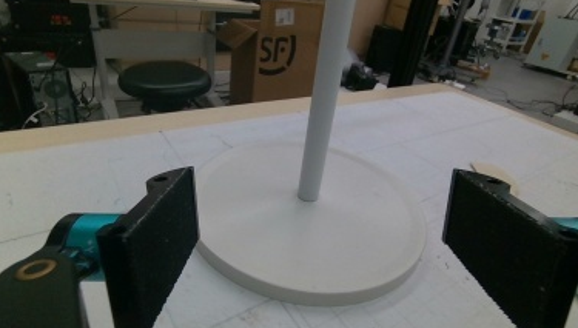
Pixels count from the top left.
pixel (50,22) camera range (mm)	2252
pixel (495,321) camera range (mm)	224
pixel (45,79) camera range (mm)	1406
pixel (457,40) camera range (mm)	3658
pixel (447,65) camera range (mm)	3586
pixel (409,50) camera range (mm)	1545
